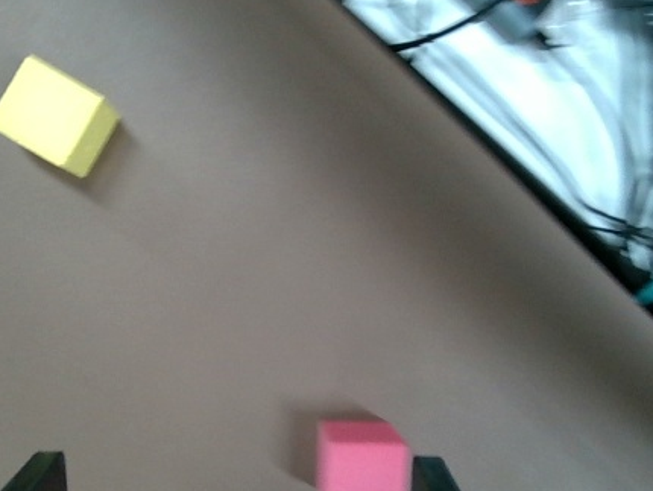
Query: how far is it pixel (498,110) to pixel (245,359)
[a] 17 centimeters
[b] 31 centimeters
Result: b
Query: How far back from the lens is pixel (125,253)?
[a] 22 centimeters
[b] 10 centimeters
[c] 48 centimeters
[d] 5 centimeters
Result: c
Query: So is pixel (283,84) further from the camera than 79 centimeters, would you say?
[a] No
[b] Yes
Result: a
